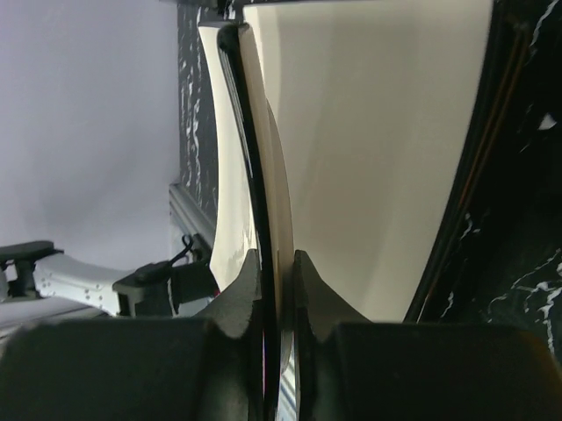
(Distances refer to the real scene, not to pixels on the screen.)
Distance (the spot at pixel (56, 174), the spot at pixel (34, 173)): 3.5 centimetres
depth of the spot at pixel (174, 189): 76.9 centimetres
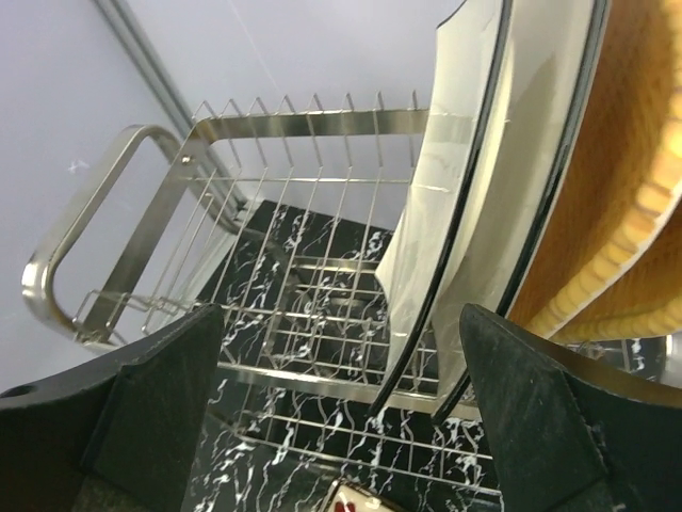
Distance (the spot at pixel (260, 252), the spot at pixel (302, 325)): 17.2 centimetres
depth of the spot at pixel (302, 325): 68.8 centimetres
